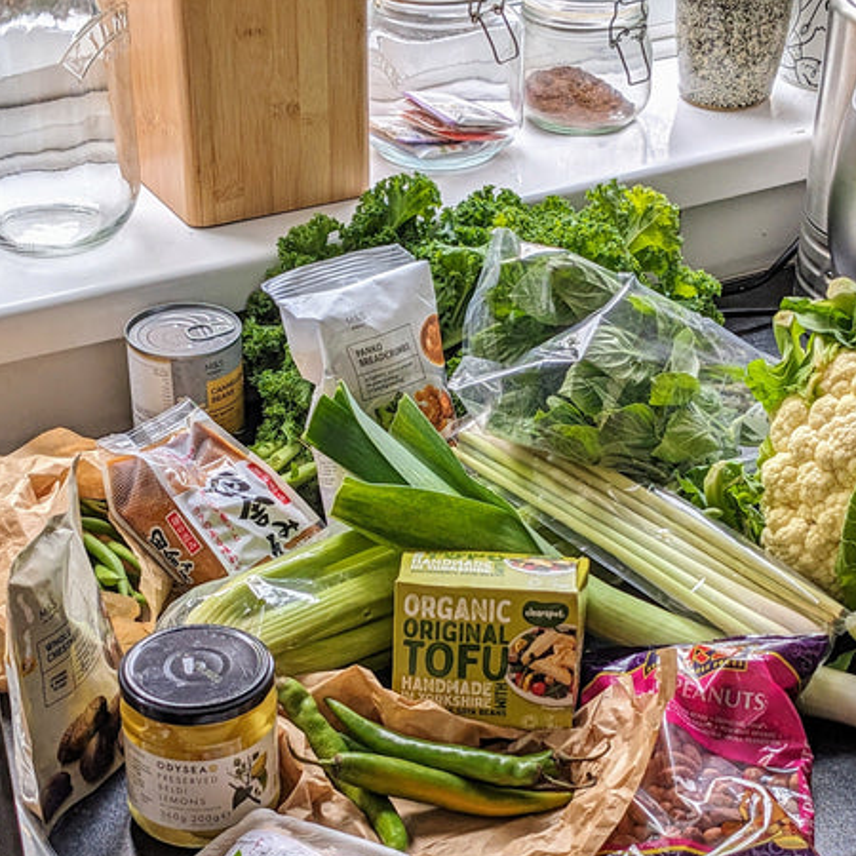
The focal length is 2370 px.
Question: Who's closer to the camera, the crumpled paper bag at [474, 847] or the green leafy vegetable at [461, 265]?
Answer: That would be the crumpled paper bag.

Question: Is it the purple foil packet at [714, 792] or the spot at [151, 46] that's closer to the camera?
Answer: The purple foil packet at [714, 792], I think.

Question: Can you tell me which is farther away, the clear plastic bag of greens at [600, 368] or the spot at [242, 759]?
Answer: My answer is the clear plastic bag of greens at [600, 368].

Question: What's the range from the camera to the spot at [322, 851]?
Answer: I'd estimate 135 centimetres.

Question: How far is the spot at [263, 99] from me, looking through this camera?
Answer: It's about 171 centimetres away.

